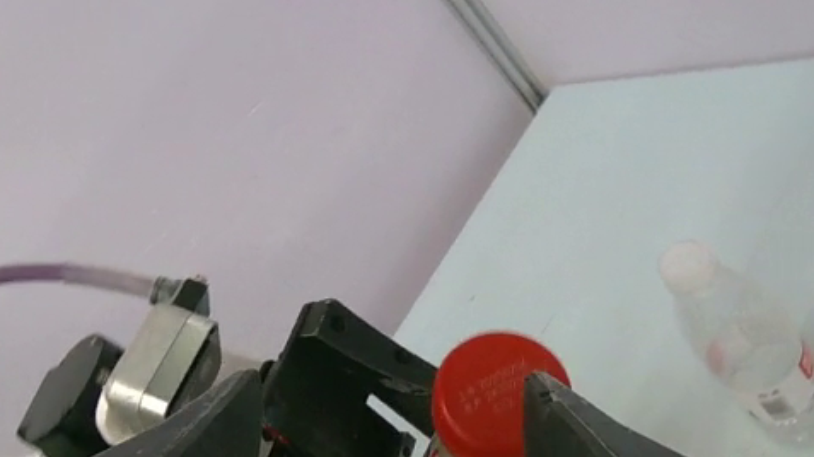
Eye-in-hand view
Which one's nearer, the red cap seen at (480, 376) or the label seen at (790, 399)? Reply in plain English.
Closer: the red cap
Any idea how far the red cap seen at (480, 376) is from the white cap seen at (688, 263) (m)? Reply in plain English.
It comes to 0.253 m.
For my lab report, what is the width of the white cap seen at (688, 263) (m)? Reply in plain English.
Looks like 0.035 m.
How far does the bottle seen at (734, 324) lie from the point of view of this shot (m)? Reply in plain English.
It's about 0.420 m away.
